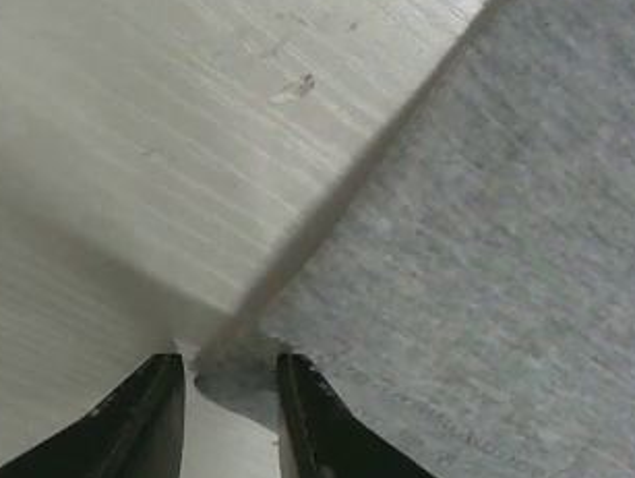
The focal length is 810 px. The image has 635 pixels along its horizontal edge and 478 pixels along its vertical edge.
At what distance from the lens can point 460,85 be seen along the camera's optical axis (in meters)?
0.14

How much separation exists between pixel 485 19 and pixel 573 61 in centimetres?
1.9

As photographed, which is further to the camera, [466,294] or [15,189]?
[466,294]

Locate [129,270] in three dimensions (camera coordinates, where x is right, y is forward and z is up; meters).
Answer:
(-0.033, 0.140, -0.006)

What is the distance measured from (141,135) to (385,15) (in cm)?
4.4

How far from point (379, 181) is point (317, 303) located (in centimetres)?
2.6

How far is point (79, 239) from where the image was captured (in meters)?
0.14

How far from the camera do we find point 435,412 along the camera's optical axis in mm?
171

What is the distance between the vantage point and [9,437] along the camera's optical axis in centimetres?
14.7

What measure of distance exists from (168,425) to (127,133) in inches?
1.93

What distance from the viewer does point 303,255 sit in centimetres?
14.8

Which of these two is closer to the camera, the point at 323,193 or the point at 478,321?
the point at 323,193

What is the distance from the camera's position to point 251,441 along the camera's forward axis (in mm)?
162

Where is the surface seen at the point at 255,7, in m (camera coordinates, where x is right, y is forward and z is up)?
(-0.010, 0.128, 0.036)

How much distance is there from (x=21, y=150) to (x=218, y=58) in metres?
0.04

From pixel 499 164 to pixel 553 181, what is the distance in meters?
0.01

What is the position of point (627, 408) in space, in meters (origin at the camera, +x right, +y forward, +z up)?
(0.070, 0.186, -0.039)

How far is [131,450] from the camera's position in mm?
97

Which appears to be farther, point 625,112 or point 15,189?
point 625,112

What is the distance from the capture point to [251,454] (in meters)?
0.16

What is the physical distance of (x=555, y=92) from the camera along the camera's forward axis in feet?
0.49
